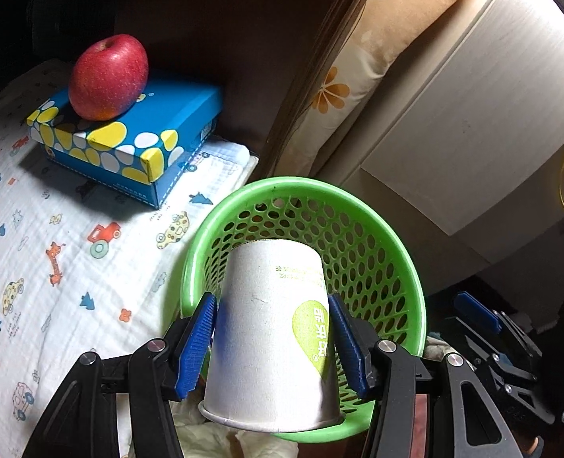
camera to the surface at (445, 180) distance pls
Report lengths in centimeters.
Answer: The depth is 49.1 cm.
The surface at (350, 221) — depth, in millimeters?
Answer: I'd say 306 mm.
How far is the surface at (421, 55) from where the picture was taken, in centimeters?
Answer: 39.3 cm, roughly.
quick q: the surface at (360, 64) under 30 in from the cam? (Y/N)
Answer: Y
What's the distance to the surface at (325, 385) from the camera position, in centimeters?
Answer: Approximately 7.7 cm.
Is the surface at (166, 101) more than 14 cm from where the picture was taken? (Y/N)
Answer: Y
